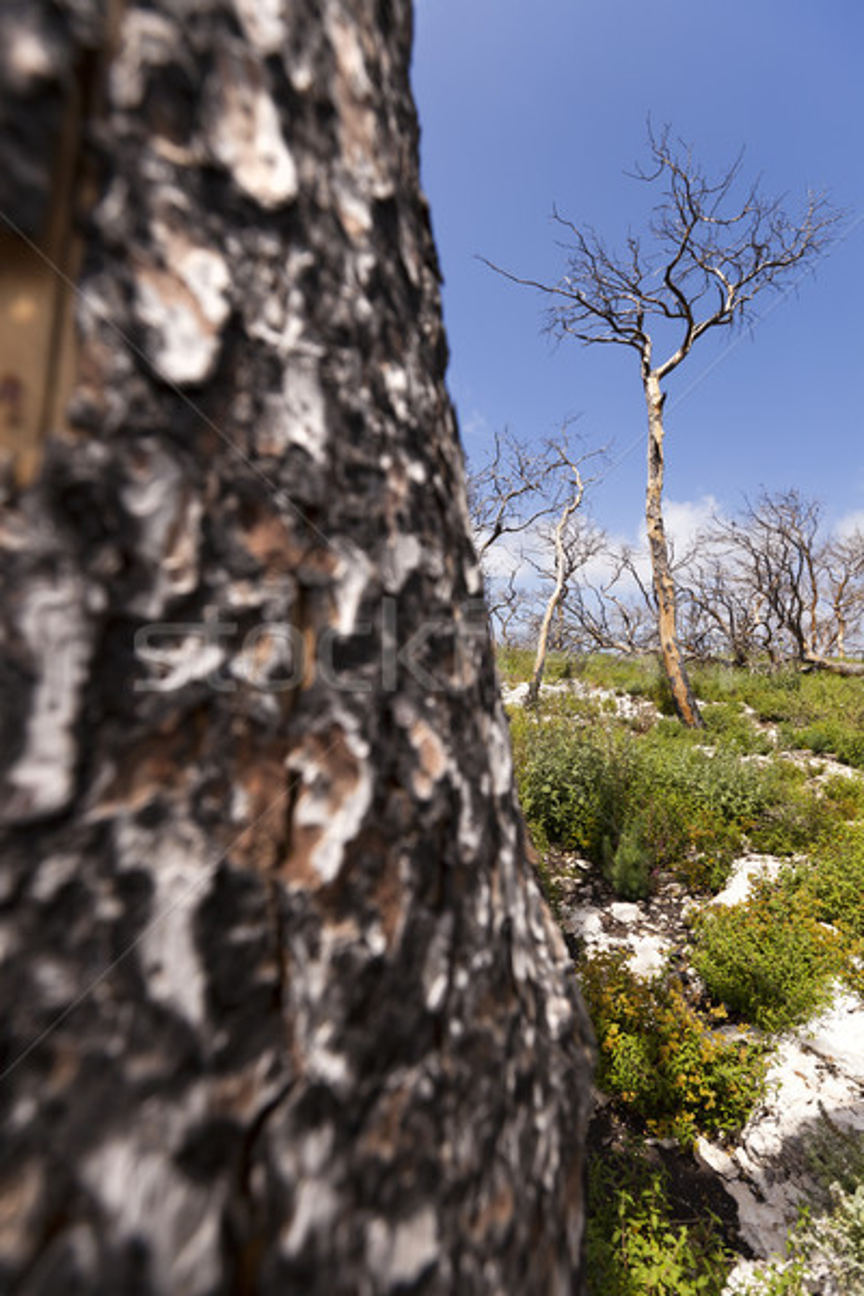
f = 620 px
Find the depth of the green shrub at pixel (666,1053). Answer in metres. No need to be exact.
1.5

